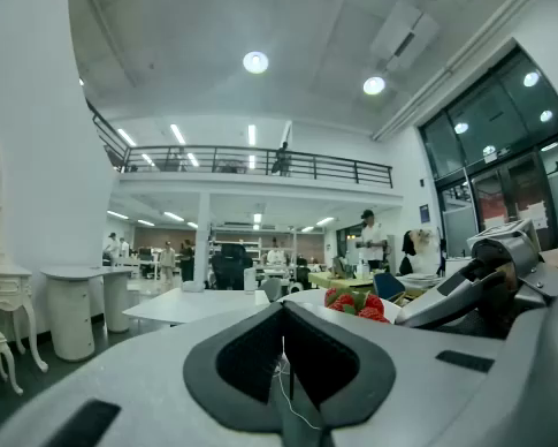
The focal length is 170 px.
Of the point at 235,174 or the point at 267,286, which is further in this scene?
the point at 235,174

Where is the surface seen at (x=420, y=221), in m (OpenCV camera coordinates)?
(3.817, -0.019, 3.970)

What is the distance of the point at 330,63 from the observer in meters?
3.73

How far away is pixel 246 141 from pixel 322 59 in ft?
13.89

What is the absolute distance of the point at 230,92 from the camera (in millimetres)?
4381

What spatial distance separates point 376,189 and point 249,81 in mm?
4911

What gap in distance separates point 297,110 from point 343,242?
5223mm

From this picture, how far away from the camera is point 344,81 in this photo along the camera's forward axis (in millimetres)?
4203

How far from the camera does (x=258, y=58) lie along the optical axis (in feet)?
9.23

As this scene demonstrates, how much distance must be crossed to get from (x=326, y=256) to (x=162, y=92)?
8.31 m

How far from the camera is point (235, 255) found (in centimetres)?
202.0

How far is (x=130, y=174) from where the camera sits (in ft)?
11.73

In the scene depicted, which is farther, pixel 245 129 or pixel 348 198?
pixel 245 129

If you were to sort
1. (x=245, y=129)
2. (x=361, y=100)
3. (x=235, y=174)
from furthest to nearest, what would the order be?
(x=245, y=129) > (x=361, y=100) > (x=235, y=174)

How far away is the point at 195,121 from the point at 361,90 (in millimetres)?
5986

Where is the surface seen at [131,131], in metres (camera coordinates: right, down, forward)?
(-6.240, -3.839, 5.491)

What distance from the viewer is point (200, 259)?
3.56 metres

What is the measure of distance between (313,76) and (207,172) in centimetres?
417.8

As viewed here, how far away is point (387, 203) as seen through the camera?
4.58 m

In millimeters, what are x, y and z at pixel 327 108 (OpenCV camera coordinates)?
(1620, -3798, 5034)

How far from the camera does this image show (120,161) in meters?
3.68

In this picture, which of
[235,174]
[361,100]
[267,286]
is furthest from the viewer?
[361,100]

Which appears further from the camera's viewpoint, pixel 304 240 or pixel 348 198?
pixel 304 240
